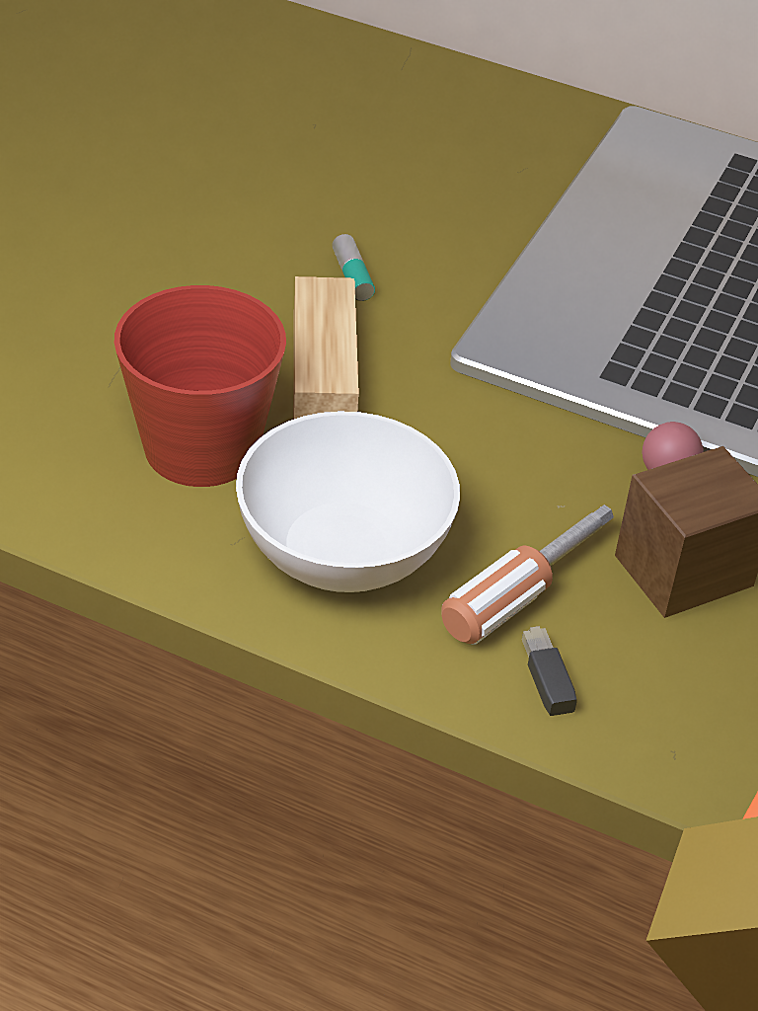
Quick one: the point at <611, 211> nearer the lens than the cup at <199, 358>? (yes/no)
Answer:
no
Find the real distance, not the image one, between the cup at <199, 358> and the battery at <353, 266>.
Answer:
148 mm
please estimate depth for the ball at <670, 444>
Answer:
990 mm
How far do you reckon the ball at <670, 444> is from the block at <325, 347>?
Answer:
201 mm
